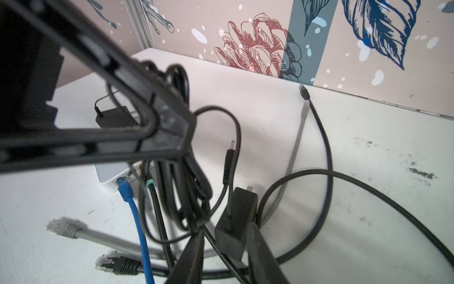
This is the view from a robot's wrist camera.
From the camera's view, does the blue plug @ [124, 188] add to the count of things on the gripper's left side?
Options: yes | no
yes
If this image were displayed normally, would the green-ringed plug @ [149, 184] show up on the left or right half?
Options: right | left
left
If you stood facing the lens, would the black power block @ [234, 221] be on your right compared to the blue plug @ [124, 188]?
Options: yes | no
no
If the grey plug @ [63, 227] were moved to the opposite side of the gripper, would it then be to the left of the gripper from the camera's view?
Options: yes | no
no
In the camera image, which side of the switch @ [108, 175], left or right, is the one nearer the gripper?
Options: left | right
right
In 'from the camera, the grey plug @ [63, 227] is on the ___ of the green-ringed plug @ [149, 184]', which option is incorrect, right or left?
Options: right | left
right
